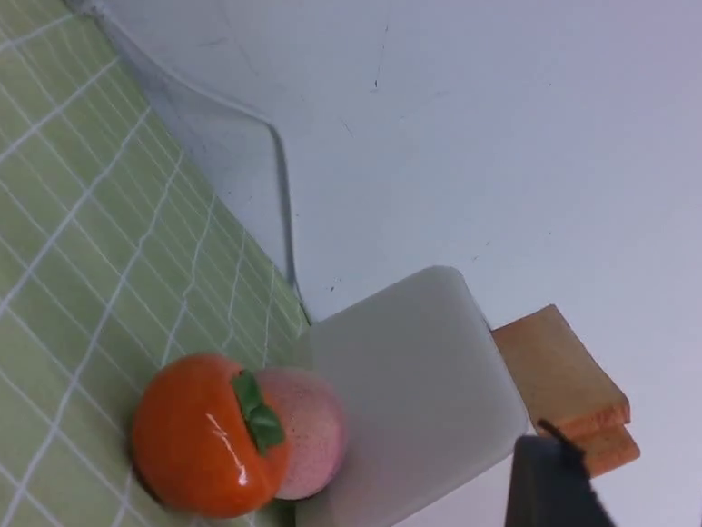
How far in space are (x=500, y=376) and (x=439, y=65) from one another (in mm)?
381

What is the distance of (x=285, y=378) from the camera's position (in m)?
0.47

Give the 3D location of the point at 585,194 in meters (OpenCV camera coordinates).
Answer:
(0.235, -0.069, 0.838)

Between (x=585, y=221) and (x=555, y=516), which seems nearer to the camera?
(x=555, y=516)

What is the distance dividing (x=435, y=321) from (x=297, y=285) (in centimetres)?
30.4

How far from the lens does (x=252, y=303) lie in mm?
702

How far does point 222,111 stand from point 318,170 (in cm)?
10.8

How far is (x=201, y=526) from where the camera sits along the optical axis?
1.356 ft

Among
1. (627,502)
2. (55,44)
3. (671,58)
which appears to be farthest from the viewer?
(627,502)

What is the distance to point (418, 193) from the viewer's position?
82.4cm

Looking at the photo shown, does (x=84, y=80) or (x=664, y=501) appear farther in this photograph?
(x=664, y=501)

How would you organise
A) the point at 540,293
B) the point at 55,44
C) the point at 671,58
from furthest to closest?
1. the point at 540,293
2. the point at 671,58
3. the point at 55,44

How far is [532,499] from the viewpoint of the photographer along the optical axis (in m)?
0.10

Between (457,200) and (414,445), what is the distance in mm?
393

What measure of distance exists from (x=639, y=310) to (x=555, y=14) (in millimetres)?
328

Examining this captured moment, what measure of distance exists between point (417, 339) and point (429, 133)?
29.8 centimetres

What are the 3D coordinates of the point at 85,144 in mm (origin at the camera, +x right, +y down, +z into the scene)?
(-178, -80, 547)

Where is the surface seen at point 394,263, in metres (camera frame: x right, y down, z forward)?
(0.045, 0.001, 0.851)

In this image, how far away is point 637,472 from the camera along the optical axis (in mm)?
970

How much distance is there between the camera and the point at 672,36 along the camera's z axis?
782 mm

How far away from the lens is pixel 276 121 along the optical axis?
2.579 ft

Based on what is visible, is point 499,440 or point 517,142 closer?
point 499,440

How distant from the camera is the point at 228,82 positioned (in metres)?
0.77
